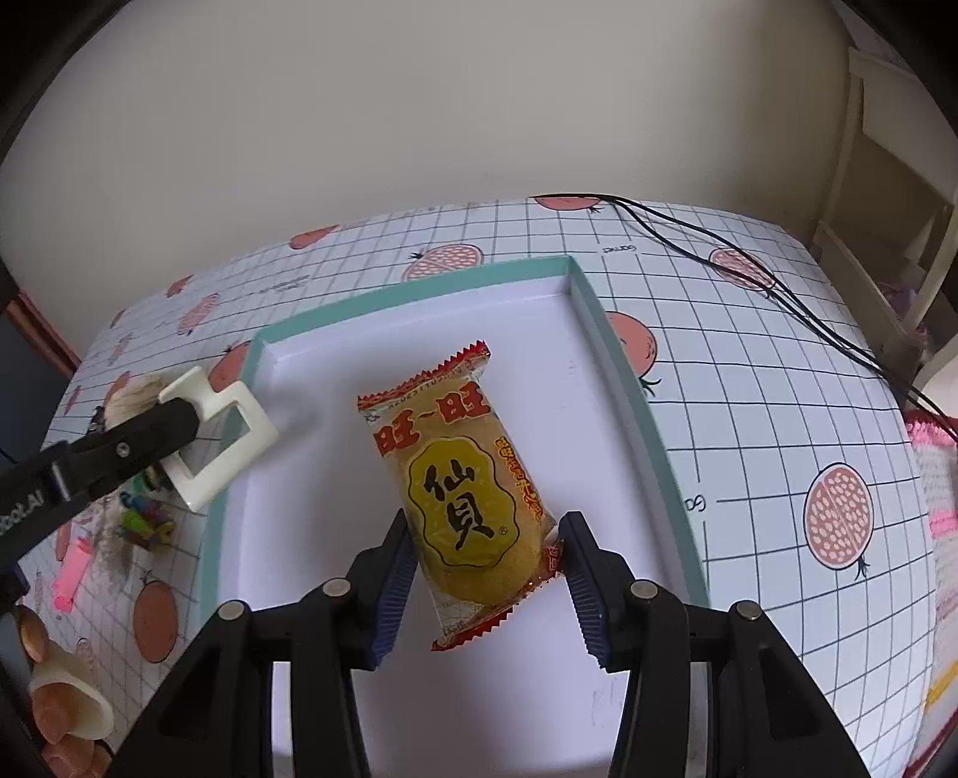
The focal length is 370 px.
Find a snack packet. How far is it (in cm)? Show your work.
Location: (477, 517)
Edges: (405, 513), (526, 475)
Span in pixels = √((526 - 405)² + (513 - 475)²) = 127 px
Actual span ≈ 3.8 cm
Distance from the camera = focal length · actual span / span in pixels = 370 · 3.8 / 127 = 11.1 cm
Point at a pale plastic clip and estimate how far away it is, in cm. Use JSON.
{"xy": [201, 487], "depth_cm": 11.1}
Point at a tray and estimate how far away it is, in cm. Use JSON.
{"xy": [520, 701], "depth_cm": 12.1}
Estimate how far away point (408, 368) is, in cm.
22.1
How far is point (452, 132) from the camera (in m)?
0.31
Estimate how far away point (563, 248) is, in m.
0.27
